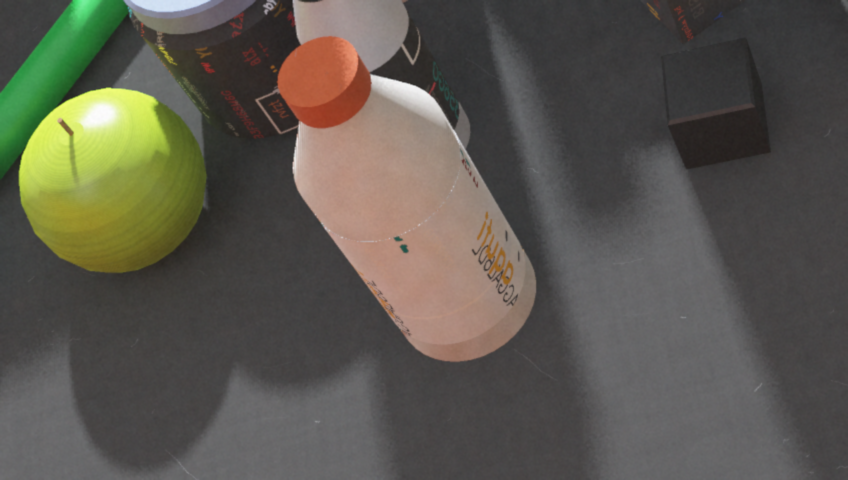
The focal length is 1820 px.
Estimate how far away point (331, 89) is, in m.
0.62
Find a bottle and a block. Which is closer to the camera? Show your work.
Bottle: pixel (405, 204), depth ≈ 64.8 cm
Block: pixel (715, 104), depth ≈ 71.6 cm
Depths: 64.8 < 71.6
Closer: bottle
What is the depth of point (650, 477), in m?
0.68
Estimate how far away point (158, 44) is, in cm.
78.5
